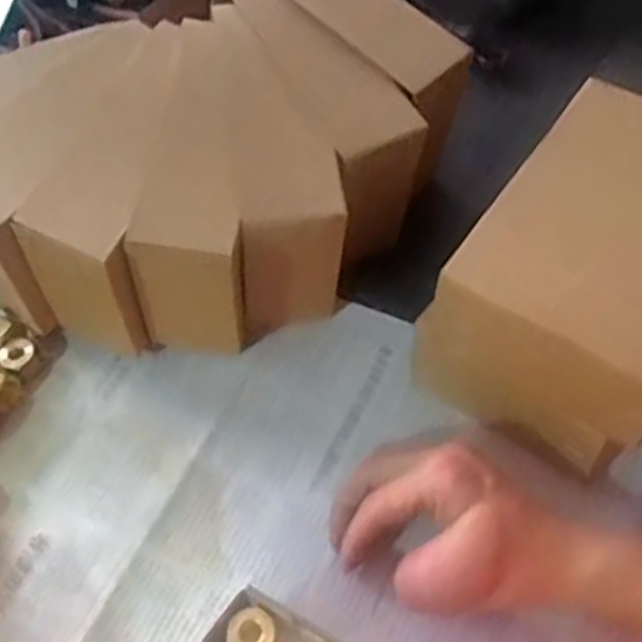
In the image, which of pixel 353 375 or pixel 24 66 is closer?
pixel 24 66

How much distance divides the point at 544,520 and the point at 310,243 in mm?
185

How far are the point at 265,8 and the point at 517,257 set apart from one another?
0.209 metres

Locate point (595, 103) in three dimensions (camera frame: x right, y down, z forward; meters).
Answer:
(0.147, -0.116, 0.455)

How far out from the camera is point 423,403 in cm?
48.5

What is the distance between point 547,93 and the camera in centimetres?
63.9

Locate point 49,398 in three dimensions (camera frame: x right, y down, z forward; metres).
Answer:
(-0.165, 0.048, 0.504)

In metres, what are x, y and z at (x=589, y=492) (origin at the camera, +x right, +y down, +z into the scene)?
(0.148, 0.095, 0.458)

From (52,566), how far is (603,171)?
0.362m

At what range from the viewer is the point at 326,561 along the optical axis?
44.1 cm

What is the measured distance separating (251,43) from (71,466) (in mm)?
262

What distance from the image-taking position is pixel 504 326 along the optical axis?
39.9cm

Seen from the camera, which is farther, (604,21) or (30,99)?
(604,21)

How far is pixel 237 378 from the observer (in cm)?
51.4

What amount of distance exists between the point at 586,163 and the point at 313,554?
252 millimetres

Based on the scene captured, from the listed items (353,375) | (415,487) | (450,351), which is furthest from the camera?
(353,375)

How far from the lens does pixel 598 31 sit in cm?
63.7

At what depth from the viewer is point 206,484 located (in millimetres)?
474

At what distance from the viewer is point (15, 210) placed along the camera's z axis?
418mm

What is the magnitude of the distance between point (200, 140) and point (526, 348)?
203mm

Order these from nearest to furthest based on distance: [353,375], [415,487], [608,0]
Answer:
[415,487], [353,375], [608,0]

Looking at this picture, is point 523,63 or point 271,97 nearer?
point 271,97

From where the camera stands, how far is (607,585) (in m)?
0.393
